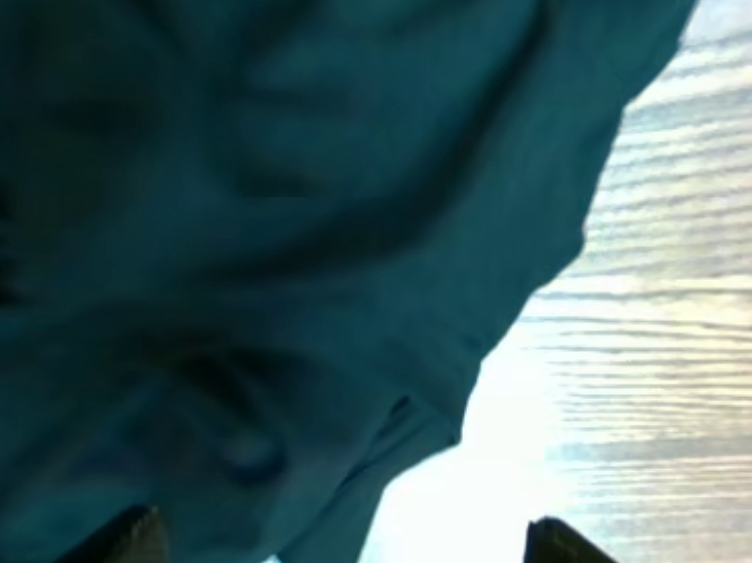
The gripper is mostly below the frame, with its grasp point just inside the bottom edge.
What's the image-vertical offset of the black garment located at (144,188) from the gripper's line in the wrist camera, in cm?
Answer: 1.6 up
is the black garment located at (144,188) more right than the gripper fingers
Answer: no
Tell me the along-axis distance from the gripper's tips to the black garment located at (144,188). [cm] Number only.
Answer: 12.3
